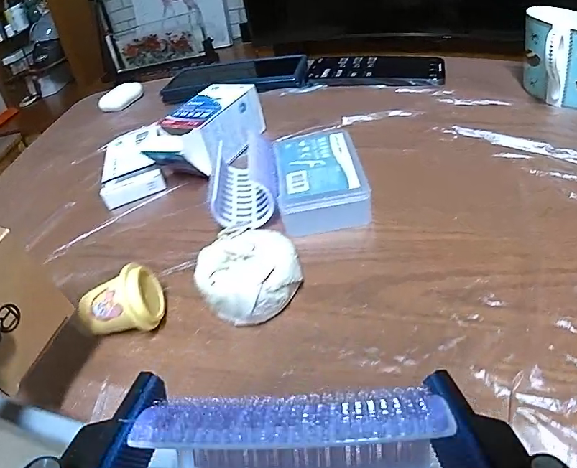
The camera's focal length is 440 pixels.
Query: Between the point at x=521, y=12 and the point at x=169, y=60, what's closest to the camera? Answer in a sentence.
Result: That would be the point at x=521, y=12.
Query: Is it the point at x=356, y=342 or the point at x=160, y=54 that's farther from the camera? Answer in a sentence.
Result: That's the point at x=160, y=54.
Query: I'm trying to tell which is farther from the camera, the point at x=310, y=104 or the point at x=123, y=23. Answer in a sentence.
Result: It would be the point at x=123, y=23.
Query: How far is it from the point at x=356, y=342 over to the point at x=123, y=23? In centimeters, please. Tell me briefly.
Result: 190.4 centimeters
